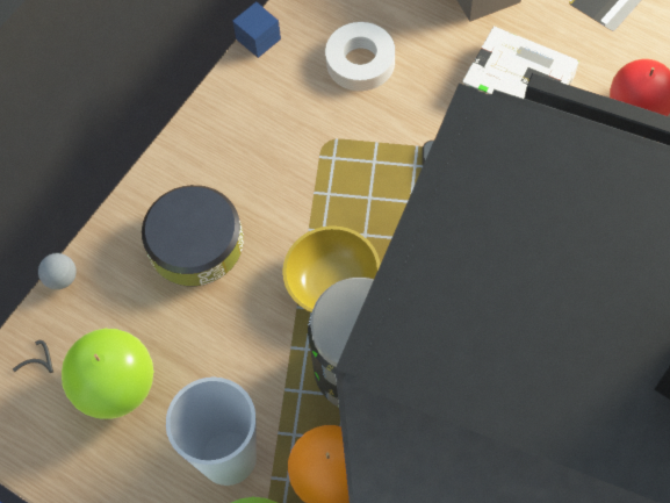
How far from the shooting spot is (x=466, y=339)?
47.1 centimetres

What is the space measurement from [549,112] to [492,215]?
6.9 centimetres

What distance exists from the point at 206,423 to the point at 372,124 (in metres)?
0.325

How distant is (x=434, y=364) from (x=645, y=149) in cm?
14.1

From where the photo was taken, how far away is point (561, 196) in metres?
0.497

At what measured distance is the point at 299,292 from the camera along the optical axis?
962 millimetres

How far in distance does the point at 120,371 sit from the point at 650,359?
1.698ft

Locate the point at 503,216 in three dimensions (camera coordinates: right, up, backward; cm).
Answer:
(7.4, 1.5, -49.4)

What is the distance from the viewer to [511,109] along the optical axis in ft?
1.697

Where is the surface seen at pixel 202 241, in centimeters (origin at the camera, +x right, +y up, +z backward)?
(-11.3, 0.9, -96.0)

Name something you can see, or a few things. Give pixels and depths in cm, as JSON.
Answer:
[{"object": "ball", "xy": [57, 271], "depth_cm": 95.9}, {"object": "can", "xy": [193, 235], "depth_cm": 96.3}]

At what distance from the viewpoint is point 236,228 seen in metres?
0.966

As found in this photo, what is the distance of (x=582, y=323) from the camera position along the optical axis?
0.472 m

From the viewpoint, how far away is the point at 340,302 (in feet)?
2.789

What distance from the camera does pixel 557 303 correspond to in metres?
0.476

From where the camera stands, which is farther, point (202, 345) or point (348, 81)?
point (348, 81)
